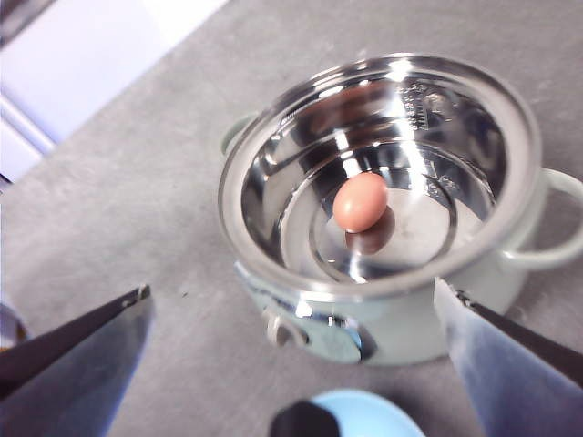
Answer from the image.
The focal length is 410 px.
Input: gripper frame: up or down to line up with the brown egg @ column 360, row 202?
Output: down
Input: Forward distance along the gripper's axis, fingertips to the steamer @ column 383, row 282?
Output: 9.8 cm
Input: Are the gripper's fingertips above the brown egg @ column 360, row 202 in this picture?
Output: no
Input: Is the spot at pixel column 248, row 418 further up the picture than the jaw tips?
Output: no
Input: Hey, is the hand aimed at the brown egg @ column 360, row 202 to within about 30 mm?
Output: no
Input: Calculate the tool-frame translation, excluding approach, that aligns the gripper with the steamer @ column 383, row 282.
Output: 5.0 cm right and 5.2 cm down
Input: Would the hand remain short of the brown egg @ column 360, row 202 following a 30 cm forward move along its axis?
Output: no
